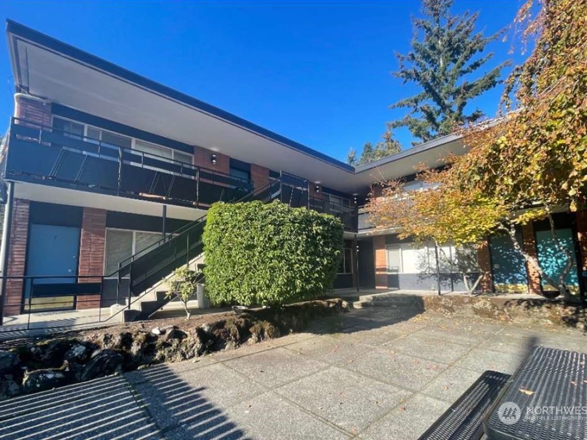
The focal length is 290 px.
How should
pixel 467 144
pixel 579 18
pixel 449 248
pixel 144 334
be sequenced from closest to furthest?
pixel 579 18 → pixel 144 334 → pixel 467 144 → pixel 449 248

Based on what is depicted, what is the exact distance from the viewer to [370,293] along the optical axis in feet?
43.4

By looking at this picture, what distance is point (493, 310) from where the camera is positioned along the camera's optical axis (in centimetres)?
885

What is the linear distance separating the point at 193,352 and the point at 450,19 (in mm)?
30817

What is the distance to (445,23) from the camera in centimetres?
2490

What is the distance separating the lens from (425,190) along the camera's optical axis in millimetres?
11130

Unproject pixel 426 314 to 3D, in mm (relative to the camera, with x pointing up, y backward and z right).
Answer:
(-3149, -9842, 4412)

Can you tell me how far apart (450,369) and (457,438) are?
3326 mm

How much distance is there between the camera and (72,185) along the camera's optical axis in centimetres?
700

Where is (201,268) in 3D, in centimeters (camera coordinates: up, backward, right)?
(-121, -722, -228)

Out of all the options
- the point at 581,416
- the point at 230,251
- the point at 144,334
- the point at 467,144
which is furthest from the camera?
the point at 467,144

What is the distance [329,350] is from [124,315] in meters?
4.25

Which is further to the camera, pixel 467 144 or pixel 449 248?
pixel 449 248

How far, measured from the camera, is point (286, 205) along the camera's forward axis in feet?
21.9

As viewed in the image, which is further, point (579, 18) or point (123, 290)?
point (123, 290)

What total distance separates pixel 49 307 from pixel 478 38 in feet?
103

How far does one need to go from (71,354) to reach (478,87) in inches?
1132

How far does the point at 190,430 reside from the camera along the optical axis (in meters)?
3.06

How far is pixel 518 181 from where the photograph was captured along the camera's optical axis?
3.96 metres

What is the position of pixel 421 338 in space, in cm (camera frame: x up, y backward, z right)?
(-275, -686, 296)

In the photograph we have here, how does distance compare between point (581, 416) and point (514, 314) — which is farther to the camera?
point (514, 314)

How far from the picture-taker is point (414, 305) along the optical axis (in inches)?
418

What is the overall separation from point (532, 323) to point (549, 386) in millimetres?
7666
